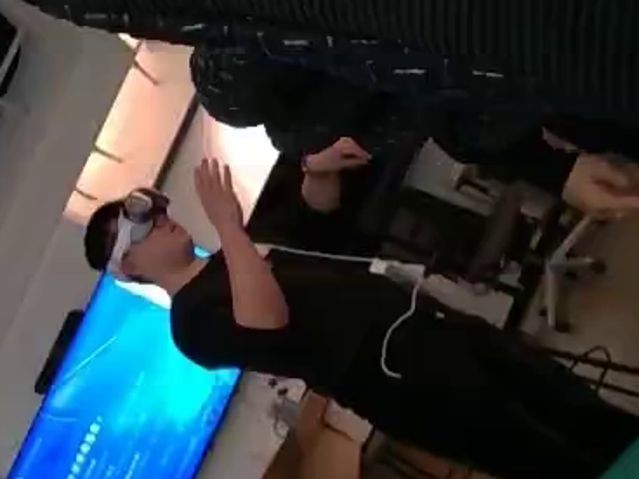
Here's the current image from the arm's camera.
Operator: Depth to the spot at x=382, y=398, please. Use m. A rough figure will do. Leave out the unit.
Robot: 1.3
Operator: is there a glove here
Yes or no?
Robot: No
